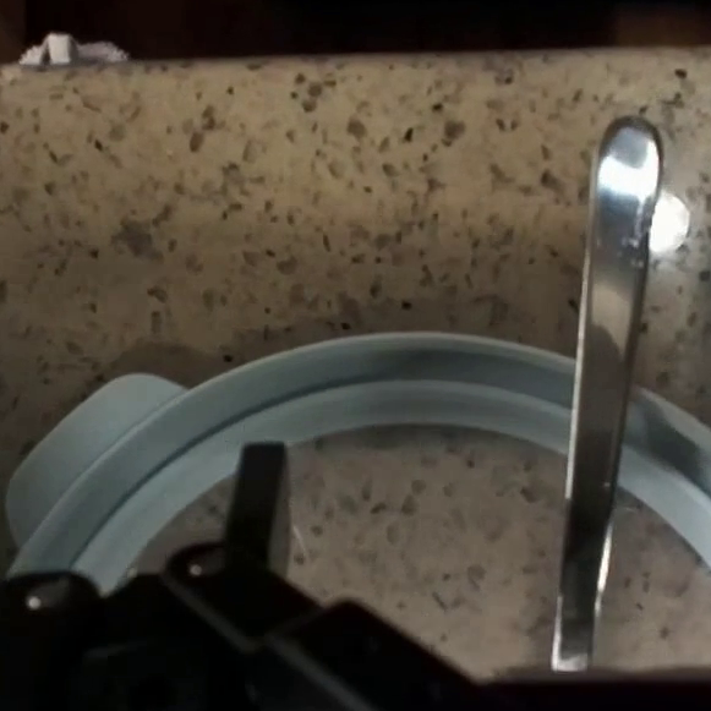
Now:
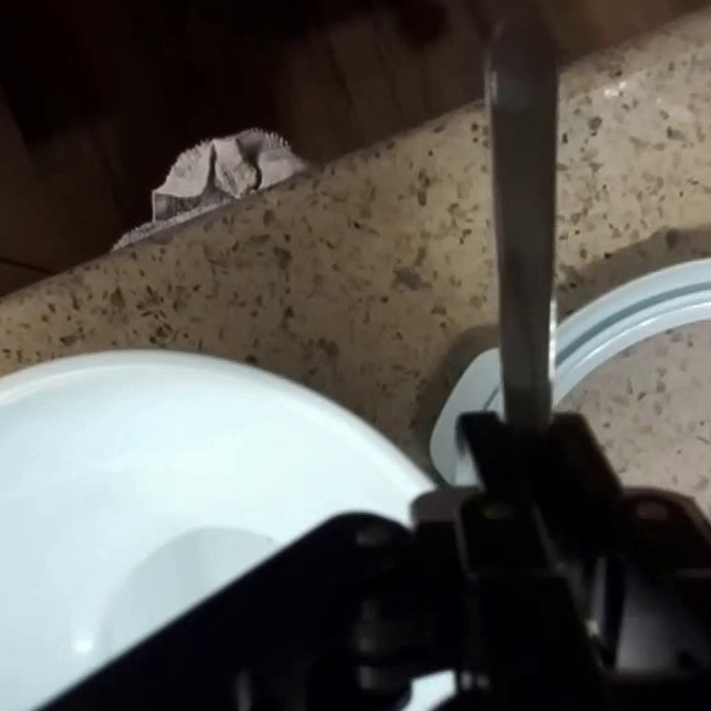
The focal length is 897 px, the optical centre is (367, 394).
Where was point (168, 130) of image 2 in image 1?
hidden
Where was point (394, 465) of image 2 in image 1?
out of view
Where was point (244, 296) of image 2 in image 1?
out of view
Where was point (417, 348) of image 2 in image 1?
[110, 332]
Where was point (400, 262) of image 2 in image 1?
[134, 214]
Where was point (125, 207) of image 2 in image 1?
hidden
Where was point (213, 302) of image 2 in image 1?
out of view
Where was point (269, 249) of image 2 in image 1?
out of view
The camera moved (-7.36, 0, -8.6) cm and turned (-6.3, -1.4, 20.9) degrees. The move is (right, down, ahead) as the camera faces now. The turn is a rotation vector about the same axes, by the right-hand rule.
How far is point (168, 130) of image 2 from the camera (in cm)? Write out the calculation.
Match in image 1: hidden, so can't triangulate
Depth by eye ≈ 112.3 cm
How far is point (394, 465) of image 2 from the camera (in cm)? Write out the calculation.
Match in image 1: out of view, so can't triangulate
Depth by eye ≈ 20.8 cm
